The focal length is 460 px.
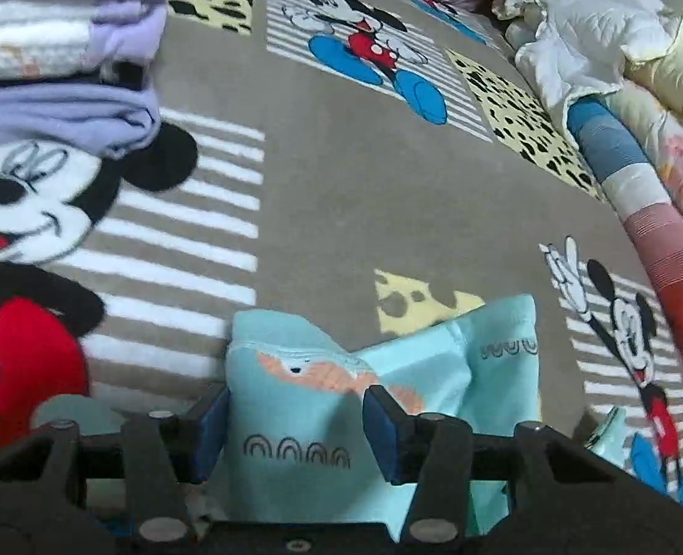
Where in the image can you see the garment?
(358,405)

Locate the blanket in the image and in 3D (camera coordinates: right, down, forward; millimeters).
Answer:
[346, 190], at (4, -65, 337)

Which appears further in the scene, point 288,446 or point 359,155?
point 359,155

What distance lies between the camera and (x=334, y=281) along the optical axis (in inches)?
11.02

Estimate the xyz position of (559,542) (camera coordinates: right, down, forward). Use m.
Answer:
(0.032, 0.037, 0.052)

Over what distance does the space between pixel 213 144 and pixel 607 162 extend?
0.700m

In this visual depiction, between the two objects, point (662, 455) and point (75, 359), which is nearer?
point (75, 359)

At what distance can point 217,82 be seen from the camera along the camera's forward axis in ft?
1.122

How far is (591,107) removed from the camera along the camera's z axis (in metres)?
0.742

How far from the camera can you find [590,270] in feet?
1.626

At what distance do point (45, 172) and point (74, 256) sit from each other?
0.063 meters

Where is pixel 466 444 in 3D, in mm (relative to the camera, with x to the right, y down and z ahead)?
(27, 35, 89)

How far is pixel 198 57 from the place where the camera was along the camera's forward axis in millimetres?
352

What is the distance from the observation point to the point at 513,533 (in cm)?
5.6

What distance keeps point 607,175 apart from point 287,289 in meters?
0.691

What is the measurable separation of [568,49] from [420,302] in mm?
837

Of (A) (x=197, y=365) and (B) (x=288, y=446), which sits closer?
(B) (x=288, y=446)

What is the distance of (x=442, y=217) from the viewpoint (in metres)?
0.384

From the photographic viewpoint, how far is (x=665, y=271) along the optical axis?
1.870 ft
